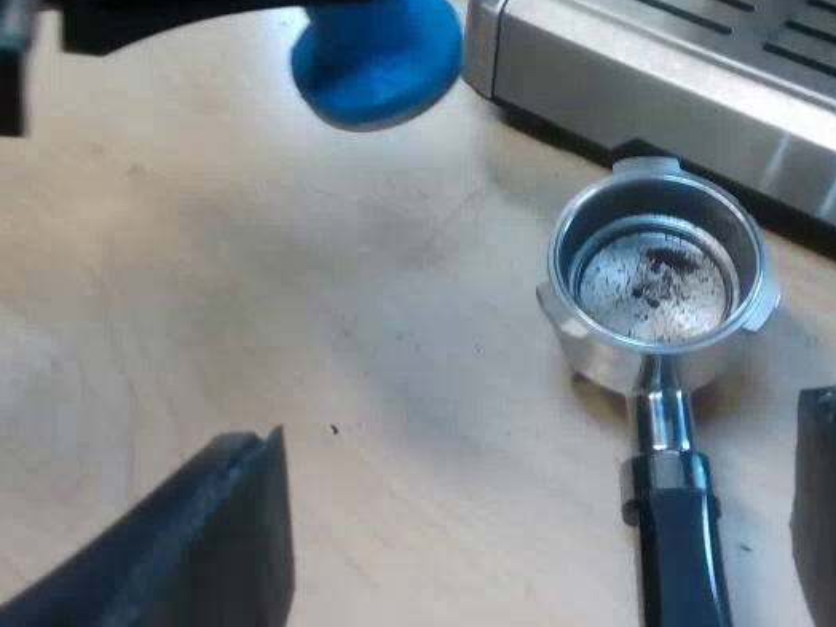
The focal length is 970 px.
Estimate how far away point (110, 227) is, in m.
0.370
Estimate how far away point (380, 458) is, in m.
0.301
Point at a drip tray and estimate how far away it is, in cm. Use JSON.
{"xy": [806, 45], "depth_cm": 33.1}
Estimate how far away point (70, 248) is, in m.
0.364
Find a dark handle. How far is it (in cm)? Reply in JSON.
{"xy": [682, 562], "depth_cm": 24.2}
